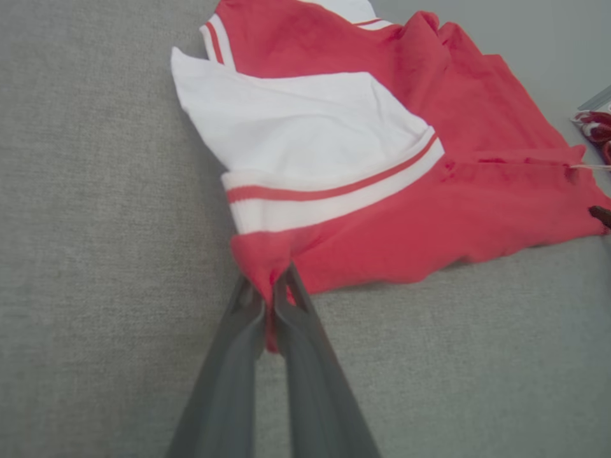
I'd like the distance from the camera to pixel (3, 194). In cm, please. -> Pixel (3, 194) sits about 10.0cm away.
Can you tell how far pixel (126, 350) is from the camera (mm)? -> I'd estimate 99mm.
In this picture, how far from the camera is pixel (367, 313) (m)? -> I'd estimate 0.150m.
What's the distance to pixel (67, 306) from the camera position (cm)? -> The camera is 9.6cm from pixel (67, 306).
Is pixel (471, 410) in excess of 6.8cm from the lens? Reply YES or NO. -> YES
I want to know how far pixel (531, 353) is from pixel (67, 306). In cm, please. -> Close to 24.5cm.
